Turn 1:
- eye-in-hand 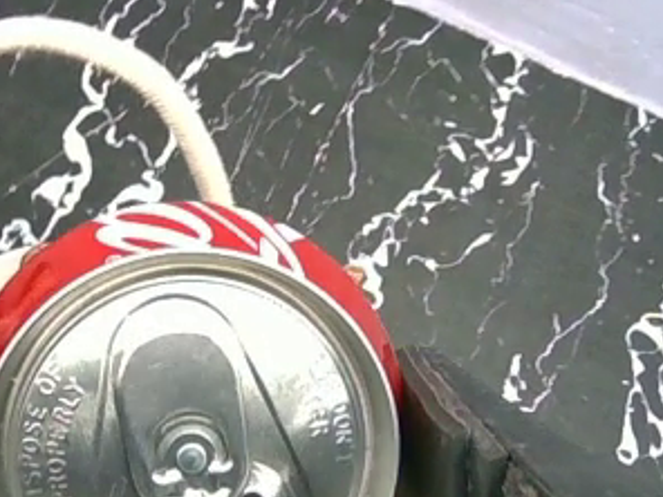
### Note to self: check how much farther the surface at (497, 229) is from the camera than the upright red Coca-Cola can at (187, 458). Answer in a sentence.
The surface at (497, 229) is more remote from the camera than the upright red Coca-Cola can at (187, 458) by 15.1 in.

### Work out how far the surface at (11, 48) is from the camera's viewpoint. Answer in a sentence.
Relative to the camera, the surface at (11, 48) sits at a depth of 9.3 in.

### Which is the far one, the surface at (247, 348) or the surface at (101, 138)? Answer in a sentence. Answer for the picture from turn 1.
Given the surface at (247, 348) and the surface at (101, 138), the farther one from the lens is the surface at (101, 138).

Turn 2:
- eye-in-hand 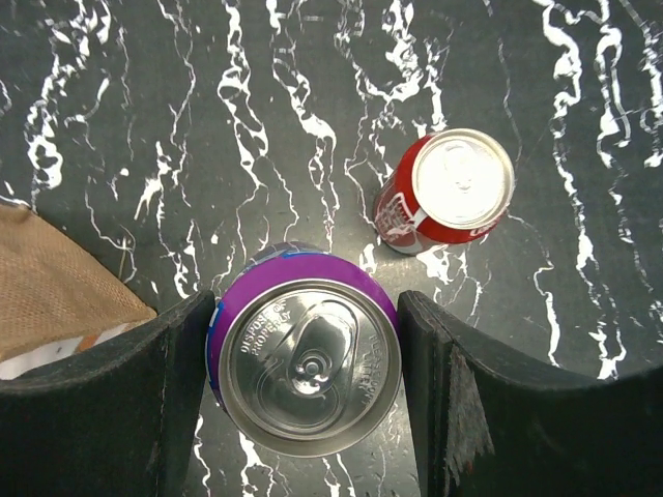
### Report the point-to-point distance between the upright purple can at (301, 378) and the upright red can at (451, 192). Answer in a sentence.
The distance from the upright purple can at (301, 378) to the upright red can at (451, 192) is 5.3 in.

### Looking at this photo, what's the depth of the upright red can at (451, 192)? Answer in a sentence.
The camera is separated from the upright red can at (451, 192) by 8.3 in.

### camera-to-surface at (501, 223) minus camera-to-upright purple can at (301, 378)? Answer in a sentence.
Along the depth axis, the surface at (501, 223) lies beyond the upright purple can at (301, 378) by 8.3 in.

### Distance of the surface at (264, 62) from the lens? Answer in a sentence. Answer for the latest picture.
The depth at the surface at (264, 62) is 13.1 in.

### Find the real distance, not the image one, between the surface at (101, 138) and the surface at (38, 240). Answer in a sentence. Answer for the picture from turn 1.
Measured point to point, the surface at (101, 138) and the surface at (38, 240) are 2.7 in apart.

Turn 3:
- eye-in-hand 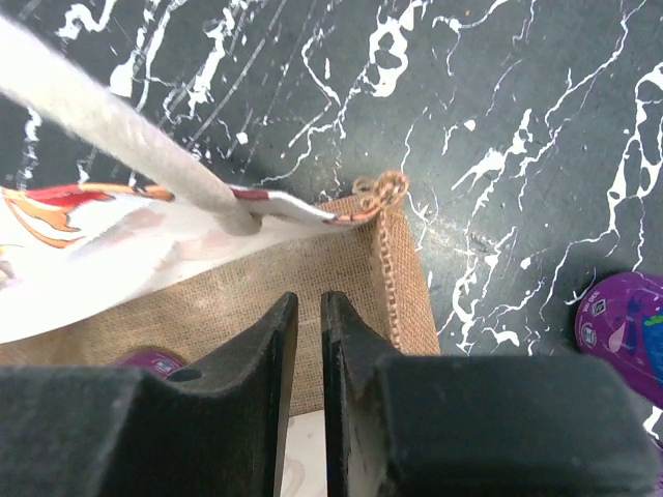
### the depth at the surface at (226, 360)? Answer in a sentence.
From the lens, the surface at (226, 360) is about 3.3 in away.

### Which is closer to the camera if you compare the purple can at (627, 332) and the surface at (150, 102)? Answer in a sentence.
Weighing the purple can at (627, 332) against the surface at (150, 102) for camera distance, the nearer is the purple can at (627, 332).

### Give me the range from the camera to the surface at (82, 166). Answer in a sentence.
In camera coordinates, the surface at (82, 166) has a depth of 9.8 in.

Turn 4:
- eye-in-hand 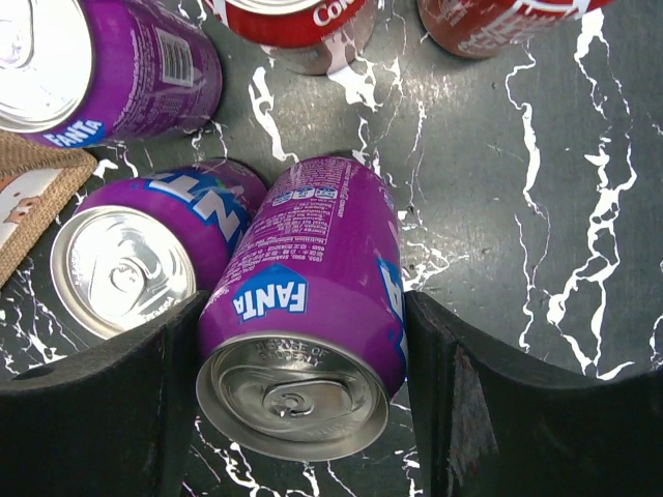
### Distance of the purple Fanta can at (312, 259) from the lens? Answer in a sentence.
In this image, the depth of the purple Fanta can at (312, 259) is roughly 4.5 in.

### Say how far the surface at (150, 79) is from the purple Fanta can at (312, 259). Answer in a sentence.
Measured in 3D, the distance from the surface at (150, 79) to the purple Fanta can at (312, 259) is 3.7 in.

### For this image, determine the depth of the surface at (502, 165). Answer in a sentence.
The distance between the lens and the surface at (502, 165) is 9.2 in.

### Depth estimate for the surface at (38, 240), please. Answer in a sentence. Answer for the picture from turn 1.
Relative to the camera, the surface at (38, 240) sits at a depth of 17.6 in.

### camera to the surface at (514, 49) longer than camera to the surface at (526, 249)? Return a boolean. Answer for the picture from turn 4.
False

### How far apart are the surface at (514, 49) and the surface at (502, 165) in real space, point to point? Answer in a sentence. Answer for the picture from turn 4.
As the crow flies, the surface at (514, 49) to the surface at (502, 165) is 2.4 in.

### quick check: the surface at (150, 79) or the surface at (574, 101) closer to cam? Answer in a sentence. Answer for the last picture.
Comparing how far the surface at (150, 79) and the surface at (574, 101) are from the camera, the nearer is the surface at (150, 79).

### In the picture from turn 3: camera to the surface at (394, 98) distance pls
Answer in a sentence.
The distance between the lens and the surface at (394, 98) is 9.4 in.

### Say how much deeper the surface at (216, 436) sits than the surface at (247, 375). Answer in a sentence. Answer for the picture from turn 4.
From the camera, the surface at (216, 436) is more distant than the surface at (247, 375) by 7.8 in.

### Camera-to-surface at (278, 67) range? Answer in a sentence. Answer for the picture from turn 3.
The range from the camera to the surface at (278, 67) is 9.4 in.

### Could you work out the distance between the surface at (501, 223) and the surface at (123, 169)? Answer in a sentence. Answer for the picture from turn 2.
The straight-line distance between the surface at (501, 223) and the surface at (123, 169) is 12.0 in.

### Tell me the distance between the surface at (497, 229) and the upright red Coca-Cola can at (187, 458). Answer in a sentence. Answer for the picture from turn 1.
Going straight from the surface at (497, 229) to the upright red Coca-Cola can at (187, 458) covers 15.7 in.

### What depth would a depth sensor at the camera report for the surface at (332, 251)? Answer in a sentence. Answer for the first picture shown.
The surface at (332, 251) has a depth from the camera of 18.7 in.

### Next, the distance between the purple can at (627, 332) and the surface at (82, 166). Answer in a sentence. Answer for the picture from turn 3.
The surface at (82, 166) lies at a distance from the purple can at (627, 332) of about 12.6 in.

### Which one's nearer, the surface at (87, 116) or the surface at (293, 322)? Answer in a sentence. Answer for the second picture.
For the surface at (87, 116) versus the surface at (293, 322), closer to the camera is the surface at (293, 322).

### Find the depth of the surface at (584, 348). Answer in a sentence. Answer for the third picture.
The surface at (584, 348) has a depth from the camera of 9.5 in.

